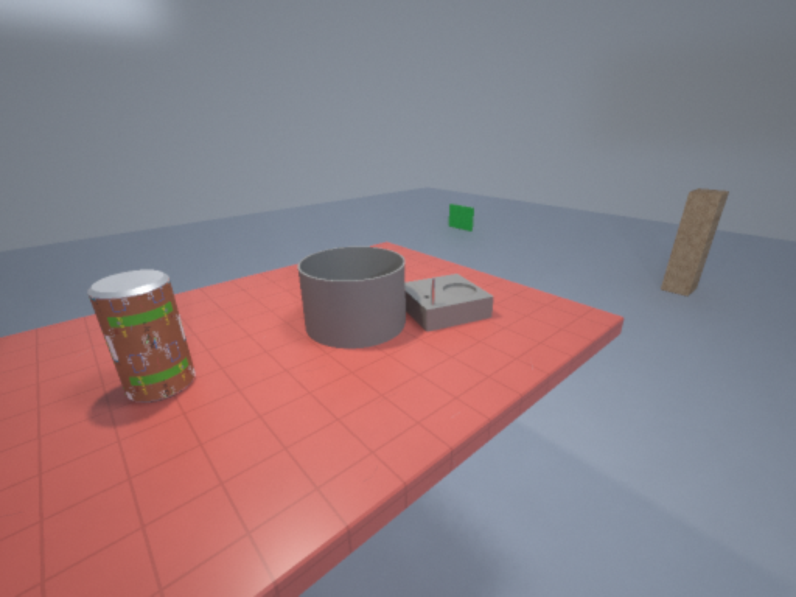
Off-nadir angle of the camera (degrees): 66 deg
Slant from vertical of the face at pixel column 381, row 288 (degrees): 0 deg
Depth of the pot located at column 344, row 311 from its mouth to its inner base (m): 0.088 m
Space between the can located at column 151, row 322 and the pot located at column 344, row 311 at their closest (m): 0.138 m
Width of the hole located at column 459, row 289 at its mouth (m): 0.049 m
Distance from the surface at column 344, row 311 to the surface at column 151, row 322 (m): 0.194 m
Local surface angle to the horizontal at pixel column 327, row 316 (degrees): 90 deg
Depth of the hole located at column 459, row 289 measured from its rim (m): 0.006 m
